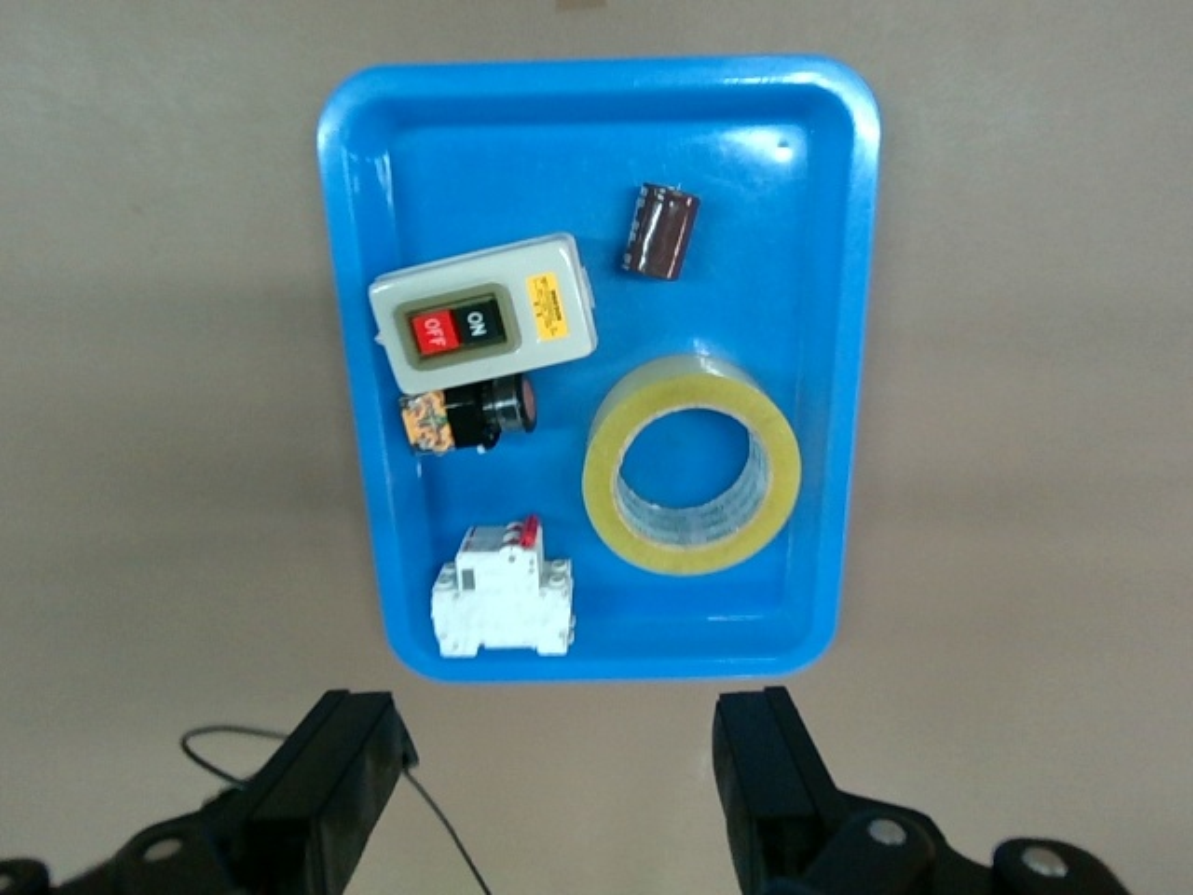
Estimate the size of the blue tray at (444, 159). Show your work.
True size: about 32.9 cm
Edges: (597, 62), (610, 677)
Size in the image = sqrt((610 - 597)^2 + (677 - 62)^2) = 615 px
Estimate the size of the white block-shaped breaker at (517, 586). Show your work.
True size: about 7.8 cm
Edges: (433, 588), (571, 585)
Size in the image = sqrt((571 - 433)^2 + (588 - 585)^2) = 138 px
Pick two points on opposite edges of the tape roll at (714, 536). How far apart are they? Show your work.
True size: about 11.0 cm
Edges: (587, 446), (798, 486)
Size in the image = sqrt((798 - 587)^2 + (486 - 446)^2) = 215 px
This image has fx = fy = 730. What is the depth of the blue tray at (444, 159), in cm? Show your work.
Distance = focal length * true size / size in the image = 730 * 32.9 / 615 = 39.1 cm
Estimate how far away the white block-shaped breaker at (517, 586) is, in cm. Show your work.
Distance = focal length * true size / size in the image = 730 * 7.8 / 138 = 41.3 cm
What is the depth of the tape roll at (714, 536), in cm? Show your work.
Distance = focal length * true size / size in the image = 730 * 11.0 / 215 = 37.3 cm
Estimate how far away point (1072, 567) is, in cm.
44.1
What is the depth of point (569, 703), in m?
0.48
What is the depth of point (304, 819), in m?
0.11
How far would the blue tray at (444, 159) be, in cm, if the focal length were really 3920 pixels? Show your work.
Distance = focal length * true size / size in the image = 3920 * 32.9 / 615 = 209.7 cm
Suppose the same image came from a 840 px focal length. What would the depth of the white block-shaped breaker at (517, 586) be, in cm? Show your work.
Distance = focal length * true size / size in the image = 840 * 7.8 / 138 = 47.5 cm
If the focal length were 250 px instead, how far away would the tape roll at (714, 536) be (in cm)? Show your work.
Distance = focal length * true size / size in the image = 250 * 11.0 / 215 = 12.8 cm
